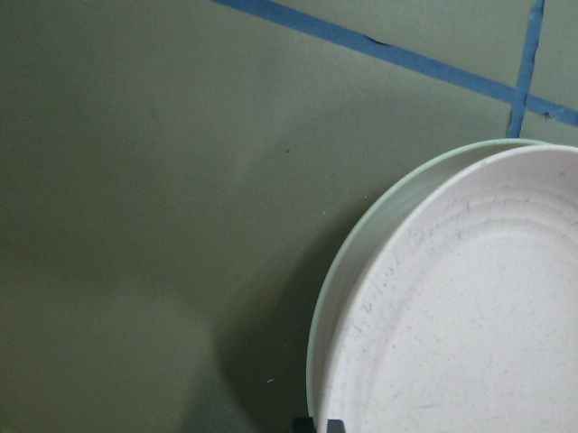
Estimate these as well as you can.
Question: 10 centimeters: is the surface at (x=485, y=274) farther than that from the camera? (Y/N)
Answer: Y

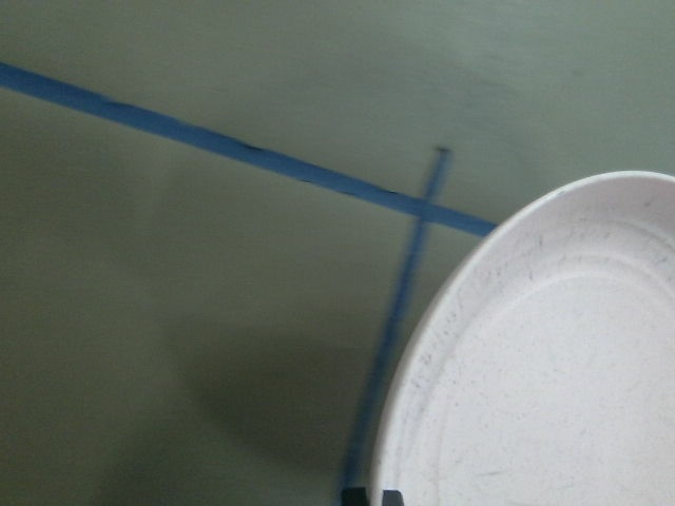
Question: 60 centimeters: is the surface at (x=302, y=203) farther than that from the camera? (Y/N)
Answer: N

